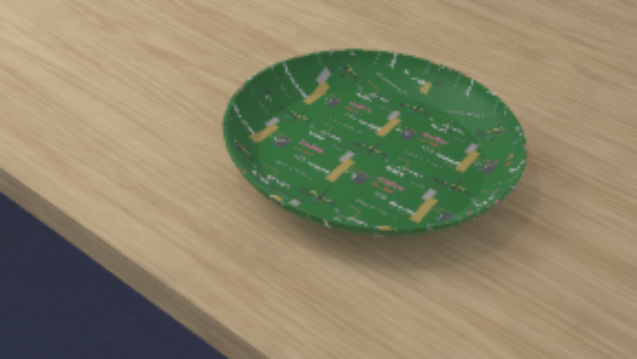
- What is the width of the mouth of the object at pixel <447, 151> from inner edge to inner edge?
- About 21 centimetres
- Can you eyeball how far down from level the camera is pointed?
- About 39 degrees
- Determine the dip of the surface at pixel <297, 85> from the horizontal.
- About 40 degrees
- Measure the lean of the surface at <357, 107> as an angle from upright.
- About 90 degrees
